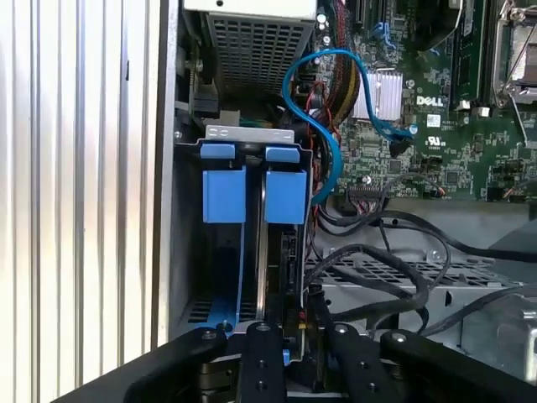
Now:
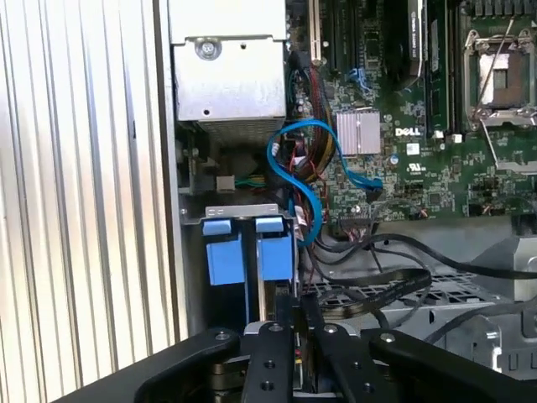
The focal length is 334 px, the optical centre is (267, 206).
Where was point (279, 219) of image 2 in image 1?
[295, 149]
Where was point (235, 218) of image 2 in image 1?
[240, 145]
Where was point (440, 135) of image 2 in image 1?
[467, 106]
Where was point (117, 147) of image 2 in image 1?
[106, 85]
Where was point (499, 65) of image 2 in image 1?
[534, 40]
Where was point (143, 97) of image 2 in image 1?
[142, 33]
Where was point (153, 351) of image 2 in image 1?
[125, 321]
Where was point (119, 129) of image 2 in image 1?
[111, 66]
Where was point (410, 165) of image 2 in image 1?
[429, 138]
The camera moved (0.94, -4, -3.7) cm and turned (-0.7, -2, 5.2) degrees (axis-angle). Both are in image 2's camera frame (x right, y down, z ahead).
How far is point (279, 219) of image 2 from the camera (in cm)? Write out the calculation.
In image 1: (295, 149)
Lens distortion: small
Corrected for the turn = (295, 149) rotated by (0.7, 2, -5.2) degrees = (301, 142)
Shift in y = 142 - 219 = -77 px
Pixels from centre = 142 - 206 = -64 px
Depth = (focal length * move down - pixels from centre * move ahead) / shift = (334 * (-4) - (-64) * (-3.7)) / (-77) = (-1336 - 236.8) / (-77) = -1572.8 / (-77) = 20.4 cm
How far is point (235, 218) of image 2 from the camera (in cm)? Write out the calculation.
In image 1: (240, 145)
Lens distortion: small
Corrected for the turn = (240, 145) rotated by (0.7, 2, -5.2) degrees = (246, 143)
Shift in y = 143 - 218 = -75 px
Pixels from centre = 143 - 206 = -63 px
Depth = (focal length * move down - pixels from centre * move ahead) / shift = (334 * (-4) - (-63) * (-3.7)) / (-75) = (-1336 - 233.1) / (-75) = -1569.1 / (-75) = 20.9 cm
